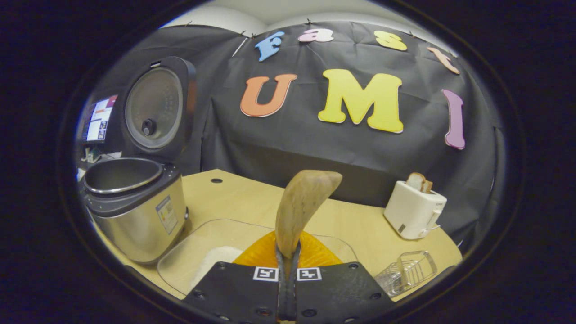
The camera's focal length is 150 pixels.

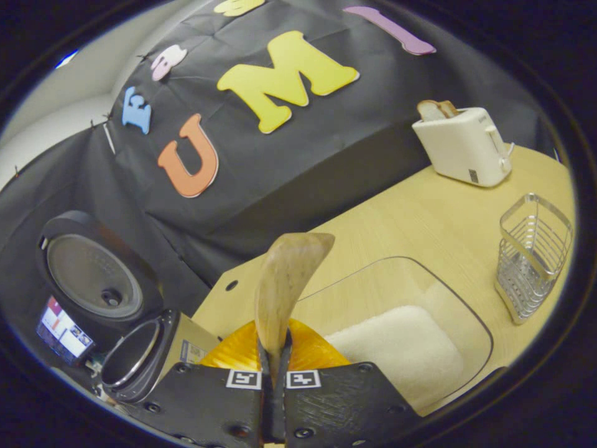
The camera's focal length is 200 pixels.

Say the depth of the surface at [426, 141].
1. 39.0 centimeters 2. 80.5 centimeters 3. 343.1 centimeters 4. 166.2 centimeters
1
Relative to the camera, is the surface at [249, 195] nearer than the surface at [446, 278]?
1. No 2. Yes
1
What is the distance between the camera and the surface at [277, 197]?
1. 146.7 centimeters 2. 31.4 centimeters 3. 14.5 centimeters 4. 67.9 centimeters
4
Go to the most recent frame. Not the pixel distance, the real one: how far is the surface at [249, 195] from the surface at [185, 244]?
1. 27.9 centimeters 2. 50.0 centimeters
2
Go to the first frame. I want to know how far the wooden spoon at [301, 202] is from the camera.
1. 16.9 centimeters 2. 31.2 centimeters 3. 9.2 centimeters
3
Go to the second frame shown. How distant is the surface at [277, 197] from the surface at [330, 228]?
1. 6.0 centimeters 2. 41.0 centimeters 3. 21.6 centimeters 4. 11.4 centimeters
3
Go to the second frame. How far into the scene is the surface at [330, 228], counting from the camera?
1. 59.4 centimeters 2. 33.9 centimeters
1
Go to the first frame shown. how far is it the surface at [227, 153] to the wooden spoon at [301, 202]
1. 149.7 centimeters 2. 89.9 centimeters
2
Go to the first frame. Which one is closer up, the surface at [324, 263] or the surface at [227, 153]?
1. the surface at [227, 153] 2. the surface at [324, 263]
2
